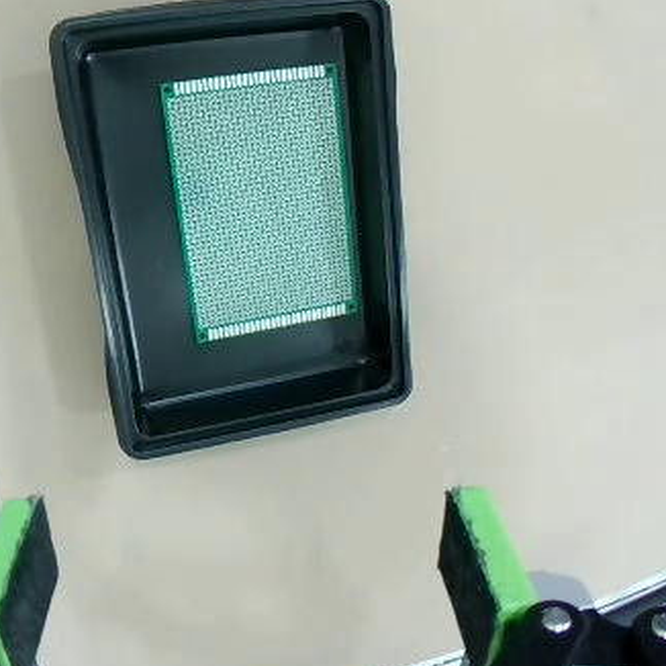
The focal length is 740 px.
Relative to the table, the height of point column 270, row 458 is 0.0 centimeters.
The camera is 31.9 centimeters above the table.
